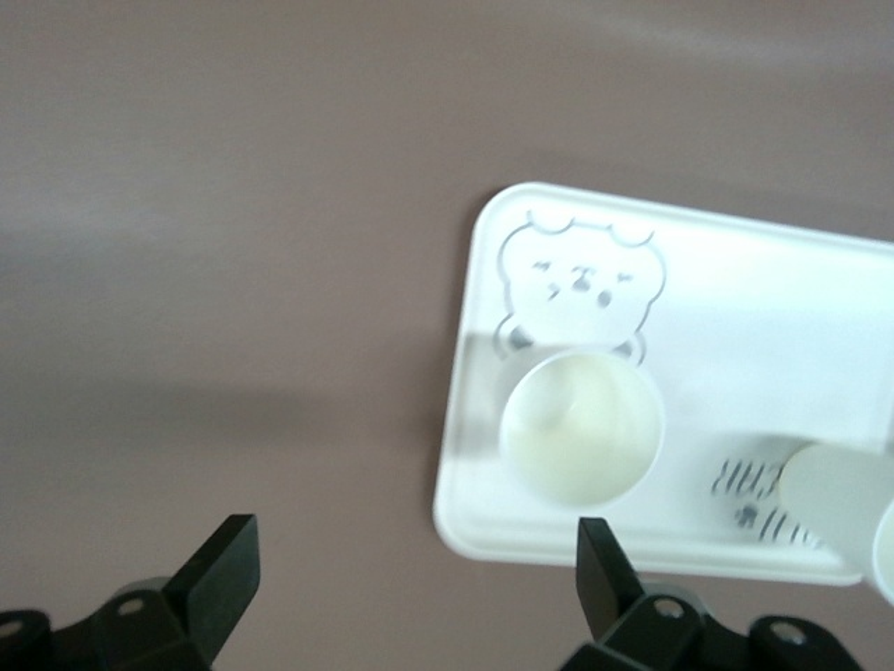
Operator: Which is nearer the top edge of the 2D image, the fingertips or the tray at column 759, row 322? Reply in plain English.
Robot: The tray at column 759, row 322 is nearer the top of the 2D image than the fingertips.
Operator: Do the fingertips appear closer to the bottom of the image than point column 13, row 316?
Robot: Yes.
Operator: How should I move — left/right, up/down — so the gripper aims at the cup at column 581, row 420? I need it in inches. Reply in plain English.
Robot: 3.5 in to the right and 0.0 in up, then it's aligned.
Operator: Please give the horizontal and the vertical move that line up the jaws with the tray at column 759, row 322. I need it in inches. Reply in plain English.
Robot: 7.9 in to the right and 2.3 in up, then it's aligned.
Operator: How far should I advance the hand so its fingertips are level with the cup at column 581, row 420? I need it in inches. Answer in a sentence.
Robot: It's 6.5 in.
